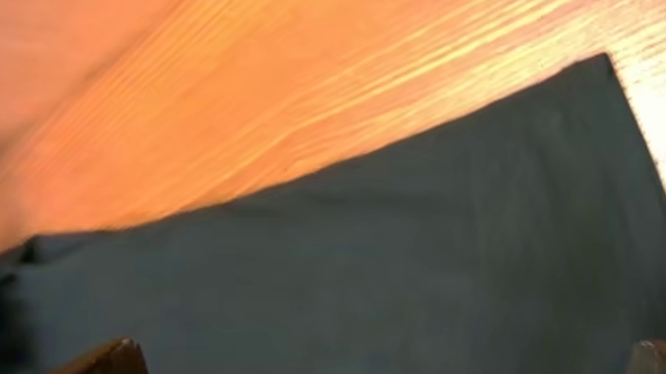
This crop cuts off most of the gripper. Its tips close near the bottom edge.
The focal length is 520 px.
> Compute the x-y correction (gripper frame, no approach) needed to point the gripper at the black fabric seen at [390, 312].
The gripper should go 0.1 in right and 4.8 in down.
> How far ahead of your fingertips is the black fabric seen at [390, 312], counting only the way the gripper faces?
Around 6.5 in to go.
